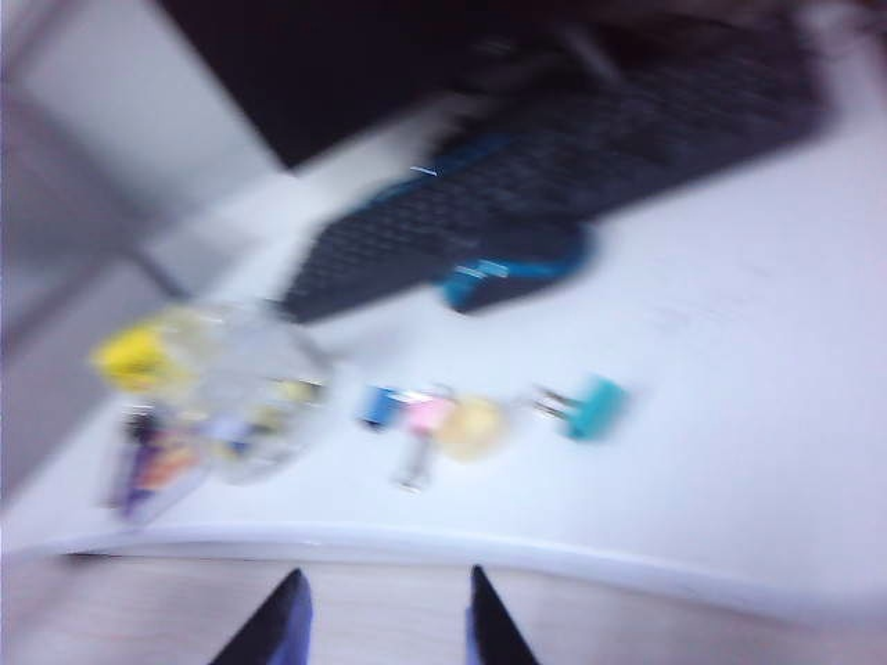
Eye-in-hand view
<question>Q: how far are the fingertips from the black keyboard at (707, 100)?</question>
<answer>35.7 centimeters</answer>
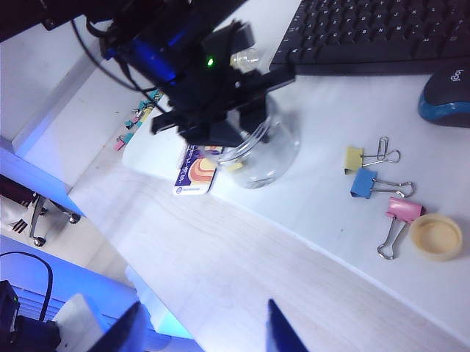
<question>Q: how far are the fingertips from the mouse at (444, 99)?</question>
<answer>26.3 centimeters</answer>
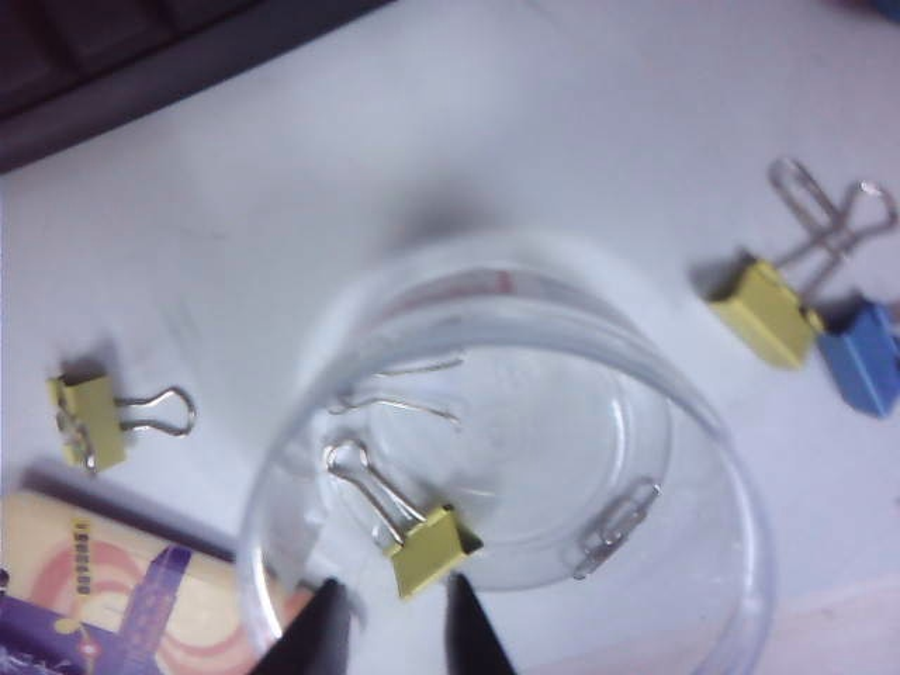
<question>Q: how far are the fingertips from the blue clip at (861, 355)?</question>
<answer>12.9 centimeters</answer>
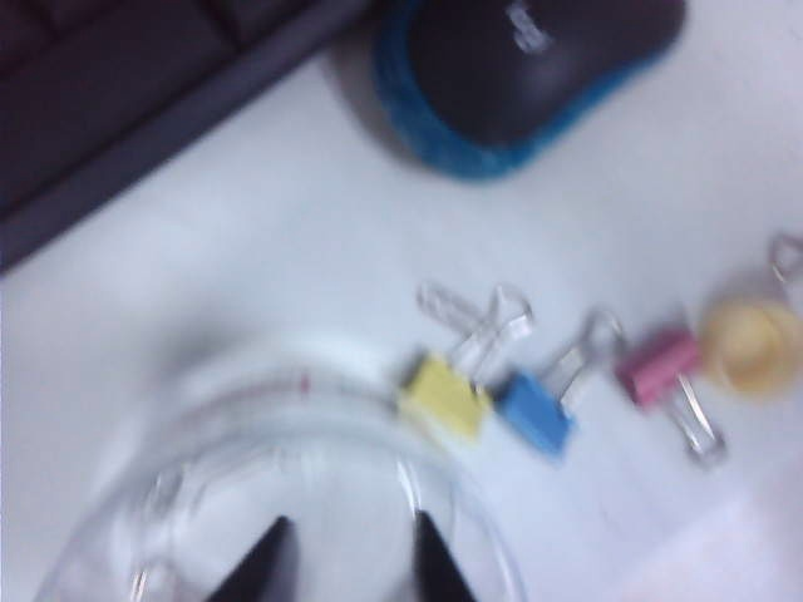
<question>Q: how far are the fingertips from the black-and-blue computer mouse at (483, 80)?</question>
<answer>10.3 centimeters</answer>
